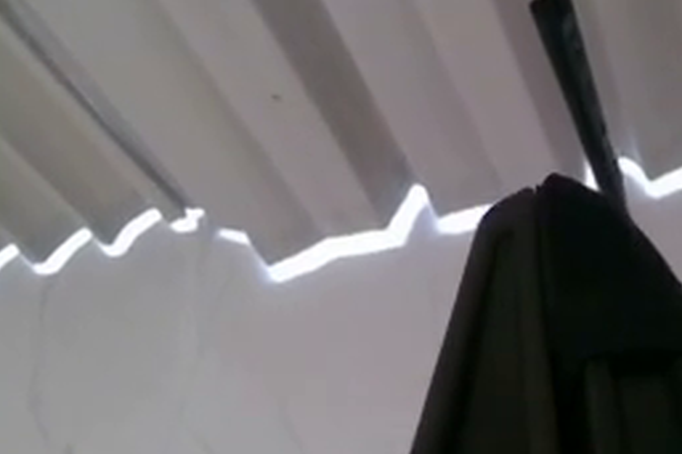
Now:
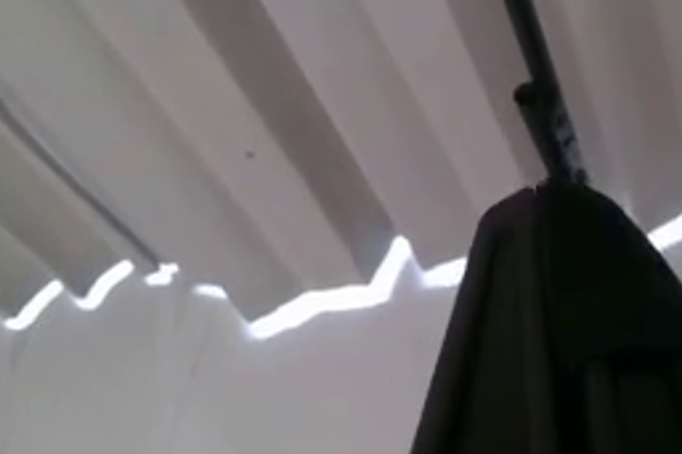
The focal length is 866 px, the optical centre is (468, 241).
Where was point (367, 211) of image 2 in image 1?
[387, 159]
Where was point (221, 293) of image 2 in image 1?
[243, 238]
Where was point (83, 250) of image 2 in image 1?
[113, 199]
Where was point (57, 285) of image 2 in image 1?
[85, 232]
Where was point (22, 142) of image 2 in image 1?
[59, 88]
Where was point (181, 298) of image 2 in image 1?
[205, 243]
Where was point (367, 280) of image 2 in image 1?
[384, 225]
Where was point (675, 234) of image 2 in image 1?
[681, 182]
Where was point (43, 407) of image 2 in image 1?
[72, 345]
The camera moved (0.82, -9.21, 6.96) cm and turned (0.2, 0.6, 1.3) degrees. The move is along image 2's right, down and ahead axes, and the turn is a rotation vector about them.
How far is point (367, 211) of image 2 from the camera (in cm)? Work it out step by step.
Match in image 1: (387, 159)
Lens distortion: small
Corrected for the turn = (387, 159) rotated by (-0.2, -0.6, -1.3) degrees = (376, 164)
Disparity in y = 164 - 211 = -47 px
Pixels from centre = 164 - 241 = -77 px
Depth = (focal length * move down - pixels from centre * move ahead) / disparity = (866 * (-9.21) - (-77) * 6.96) / (-47) = (-7975.86 - (-535.92)) / (-47) = -7439.94 / (-47) = 158.3 cm
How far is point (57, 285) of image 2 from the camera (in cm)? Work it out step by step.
Match in image 1: (85, 232)
Lens distortion: small
Corrected for the turn = (85, 232) rotated by (-0.2, -0.6, -1.3) degrees = (74, 244)
Disparity in y = 244 - 285 = -41 px
Pixels from centre = 244 - 241 = 3 px
Depth = (focal length * move down - pixels from centre * move ahead) / disparity = (866 * (-9.21) - 3 * 6.96) / (-41) = (-7975.86 - 20.88) / (-41) = -7996.74 / (-41) = 195.0 cm
